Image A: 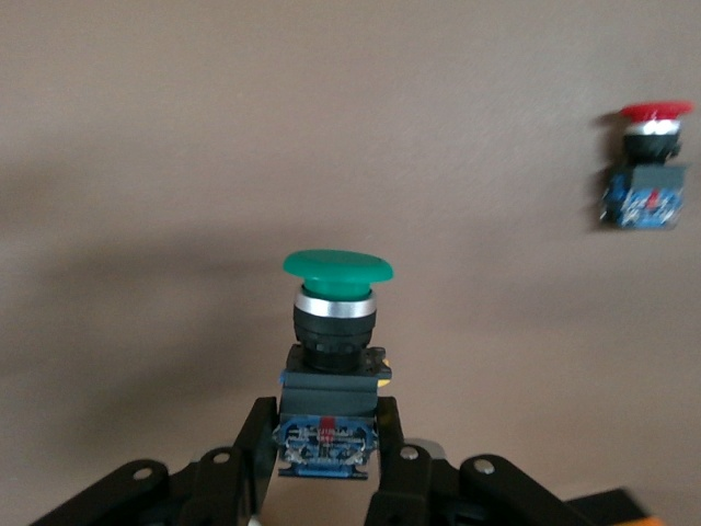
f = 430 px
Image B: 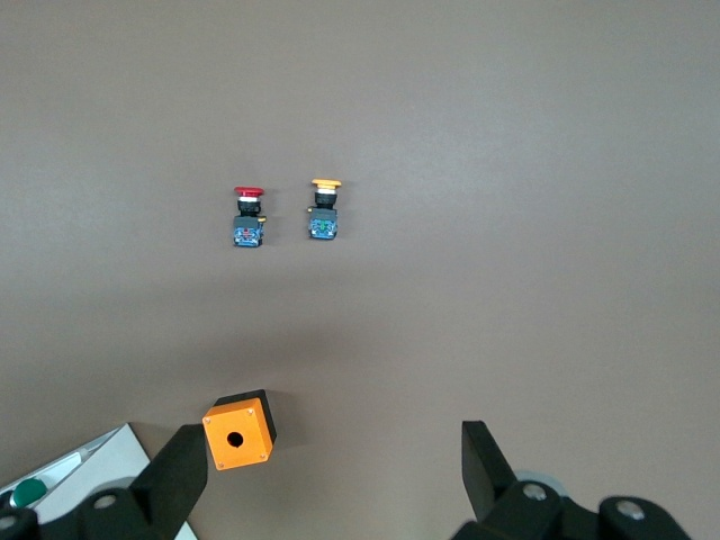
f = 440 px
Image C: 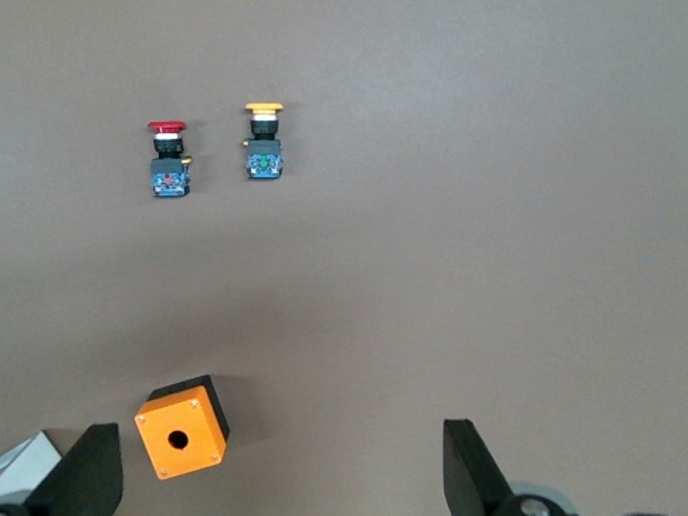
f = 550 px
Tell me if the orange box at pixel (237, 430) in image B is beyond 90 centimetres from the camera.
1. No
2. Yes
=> 1
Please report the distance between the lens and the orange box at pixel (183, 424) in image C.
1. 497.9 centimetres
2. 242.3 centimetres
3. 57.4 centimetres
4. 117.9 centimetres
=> 3
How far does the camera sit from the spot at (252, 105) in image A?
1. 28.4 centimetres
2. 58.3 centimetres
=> 1
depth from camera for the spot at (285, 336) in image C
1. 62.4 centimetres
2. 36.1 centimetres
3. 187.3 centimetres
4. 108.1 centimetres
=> 1
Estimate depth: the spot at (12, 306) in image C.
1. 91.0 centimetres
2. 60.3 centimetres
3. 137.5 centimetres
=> 2
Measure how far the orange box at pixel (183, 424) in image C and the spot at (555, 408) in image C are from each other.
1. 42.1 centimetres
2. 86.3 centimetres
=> 1
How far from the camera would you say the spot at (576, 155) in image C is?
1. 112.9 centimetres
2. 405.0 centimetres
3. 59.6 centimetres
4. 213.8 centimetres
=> 3
